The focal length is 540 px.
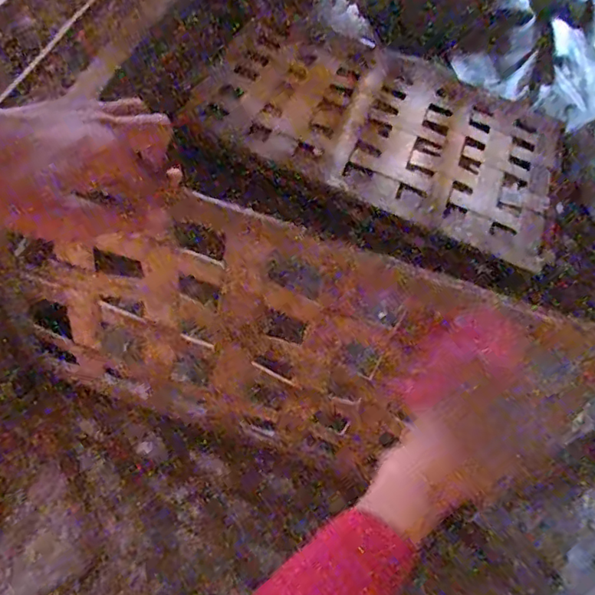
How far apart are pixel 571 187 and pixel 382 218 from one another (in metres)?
0.33

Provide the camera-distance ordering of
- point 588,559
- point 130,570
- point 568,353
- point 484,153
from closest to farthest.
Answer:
point 130,570
point 588,559
point 568,353
point 484,153

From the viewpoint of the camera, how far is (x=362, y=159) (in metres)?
0.69

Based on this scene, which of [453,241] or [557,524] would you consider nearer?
[557,524]

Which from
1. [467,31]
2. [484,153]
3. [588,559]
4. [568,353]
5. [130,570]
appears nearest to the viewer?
[130,570]

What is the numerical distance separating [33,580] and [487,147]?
72.4 centimetres

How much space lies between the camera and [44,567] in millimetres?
491

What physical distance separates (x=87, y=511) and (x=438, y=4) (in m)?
0.89

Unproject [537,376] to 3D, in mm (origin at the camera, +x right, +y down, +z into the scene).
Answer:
(285, 94, 648)

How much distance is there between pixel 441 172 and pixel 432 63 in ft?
0.68

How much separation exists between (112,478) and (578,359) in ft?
1.81

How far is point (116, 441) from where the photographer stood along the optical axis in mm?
535

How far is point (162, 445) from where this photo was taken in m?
0.54

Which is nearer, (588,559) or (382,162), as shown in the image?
(588,559)

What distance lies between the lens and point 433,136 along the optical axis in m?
0.74

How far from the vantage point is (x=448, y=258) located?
0.66m

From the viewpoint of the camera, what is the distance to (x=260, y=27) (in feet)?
2.50

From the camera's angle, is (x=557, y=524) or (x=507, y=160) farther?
(x=507, y=160)

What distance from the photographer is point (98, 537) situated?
50.7 centimetres

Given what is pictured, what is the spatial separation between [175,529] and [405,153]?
1.712 feet

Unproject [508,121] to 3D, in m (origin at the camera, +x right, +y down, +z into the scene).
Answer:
(0.305, -0.254, 0.785)

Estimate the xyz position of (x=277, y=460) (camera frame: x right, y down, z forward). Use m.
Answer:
(-0.020, 0.163, 0.544)

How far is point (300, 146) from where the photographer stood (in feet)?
2.19
